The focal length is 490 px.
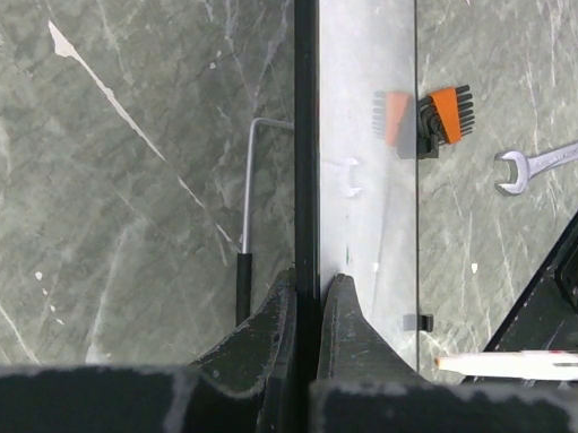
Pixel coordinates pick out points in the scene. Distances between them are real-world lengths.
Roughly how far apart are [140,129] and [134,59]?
45 millimetres

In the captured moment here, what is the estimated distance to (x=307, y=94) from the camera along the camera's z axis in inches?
5.00

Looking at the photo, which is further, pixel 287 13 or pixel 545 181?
pixel 545 181

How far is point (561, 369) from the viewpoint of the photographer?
0.15 meters

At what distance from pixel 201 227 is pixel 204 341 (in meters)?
0.08

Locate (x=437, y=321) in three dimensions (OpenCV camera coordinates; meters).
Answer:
(0.138, 0.098, 0.441)

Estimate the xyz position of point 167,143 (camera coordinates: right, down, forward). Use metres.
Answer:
(-0.078, -0.048, 0.332)

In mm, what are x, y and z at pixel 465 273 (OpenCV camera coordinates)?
(172, 55, 460)

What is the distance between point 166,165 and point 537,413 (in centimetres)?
31.8

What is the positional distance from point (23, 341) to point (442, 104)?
37.1 centimetres

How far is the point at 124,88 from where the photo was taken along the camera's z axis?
32.0 centimetres

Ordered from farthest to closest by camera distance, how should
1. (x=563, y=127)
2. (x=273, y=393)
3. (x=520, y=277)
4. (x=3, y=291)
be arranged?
1. (x=563, y=127)
2. (x=520, y=277)
3. (x=3, y=291)
4. (x=273, y=393)

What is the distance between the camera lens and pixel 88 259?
0.31m

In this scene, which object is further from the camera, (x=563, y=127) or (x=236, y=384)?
(x=563, y=127)

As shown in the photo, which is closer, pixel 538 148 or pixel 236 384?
pixel 236 384

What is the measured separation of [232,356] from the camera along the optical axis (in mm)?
85

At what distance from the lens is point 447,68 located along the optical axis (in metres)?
0.45

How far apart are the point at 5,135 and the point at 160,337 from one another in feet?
0.49

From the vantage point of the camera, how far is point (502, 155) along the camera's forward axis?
1.593 feet

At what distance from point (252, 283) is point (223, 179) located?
0.08 metres

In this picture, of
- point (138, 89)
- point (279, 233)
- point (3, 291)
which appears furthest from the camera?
point (279, 233)

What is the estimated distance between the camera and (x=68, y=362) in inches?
11.92

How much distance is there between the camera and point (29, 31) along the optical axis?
0.30 meters
